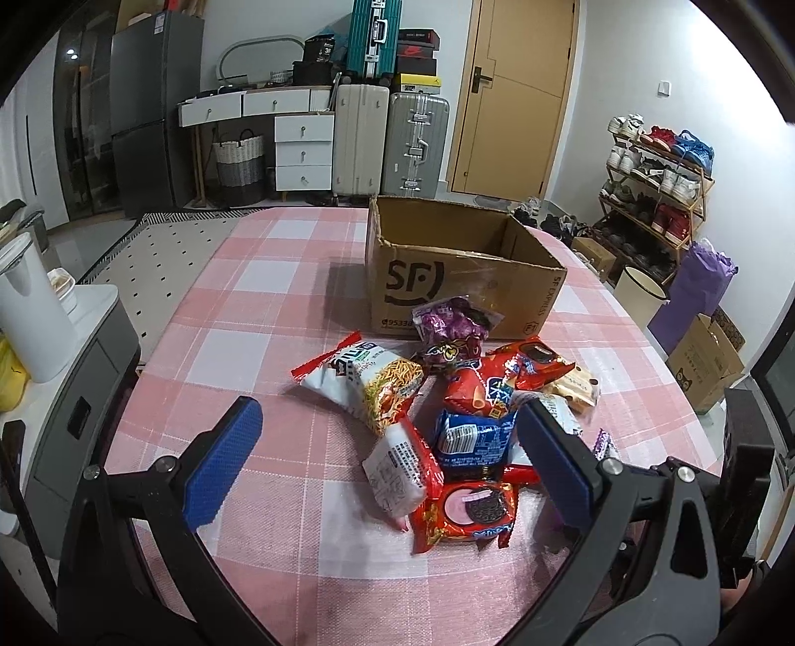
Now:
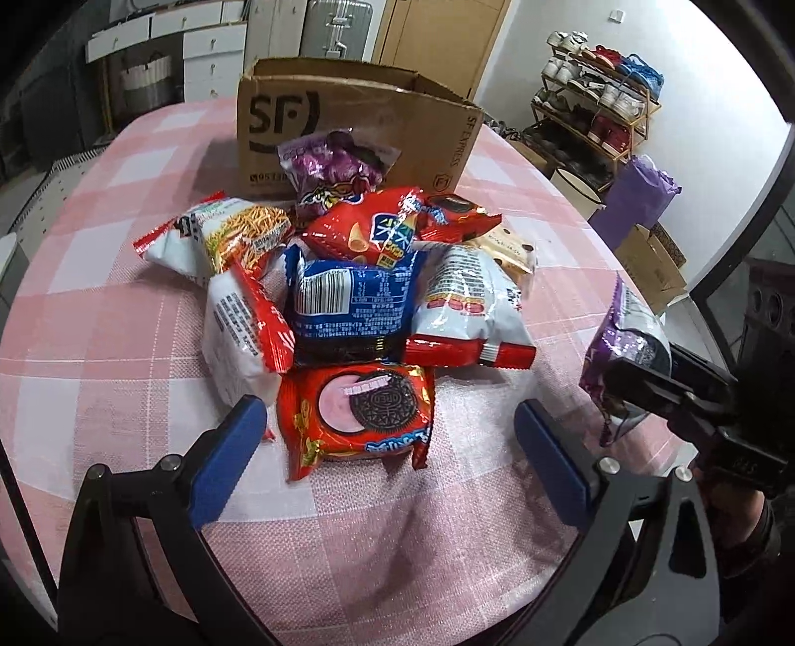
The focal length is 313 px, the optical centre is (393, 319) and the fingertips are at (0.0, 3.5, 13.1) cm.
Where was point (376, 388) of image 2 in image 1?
[483, 497]
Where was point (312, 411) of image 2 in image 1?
[440, 511]
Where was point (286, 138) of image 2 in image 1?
[416, 297]
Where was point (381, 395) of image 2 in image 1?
[485, 502]
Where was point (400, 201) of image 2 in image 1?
[505, 366]
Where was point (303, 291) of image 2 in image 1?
[448, 440]
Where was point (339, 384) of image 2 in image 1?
[458, 494]
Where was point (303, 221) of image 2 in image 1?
[429, 368]
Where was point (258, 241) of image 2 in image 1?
[402, 389]
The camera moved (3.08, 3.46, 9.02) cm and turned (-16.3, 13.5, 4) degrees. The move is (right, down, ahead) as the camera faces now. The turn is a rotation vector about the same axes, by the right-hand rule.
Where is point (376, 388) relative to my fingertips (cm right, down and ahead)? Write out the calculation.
In image 1: (483, 497)
Lens distortion: too large to triangulate
Depth by eye ~ 15.1 cm
Right of the camera = (x - centre x) * depth / focal length = (376 - 393) * 15.1 / 313 = -0.8 cm
Down from the camera = (y - centre y) * depth / focal length = (388 - 319) * 15.1 / 313 = 3.3 cm
From the fingertips = (right, down, depth) - fingertips = (-0.8, 3.3, 15.1) - (0.0, 3.5, 13.1) = (-0.8, -0.2, 2.0) cm
Would closing now pinch that exact spot? no
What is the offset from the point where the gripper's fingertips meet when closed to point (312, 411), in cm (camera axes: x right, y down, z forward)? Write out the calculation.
In image 1: (440, 511)
Lens distortion: too large to triangulate
Depth by eye ~ 14.1 cm
Right of the camera ~ -3.8 cm
Down from the camera ~ 4.4 cm
From the fingertips = (right, down, depth) - fingertips = (-3.8, 4.4, 14.1) - (0.0, 3.5, 13.1) = (-3.8, 0.9, 1.0) cm
Would closing now pinch that exact spot? maybe
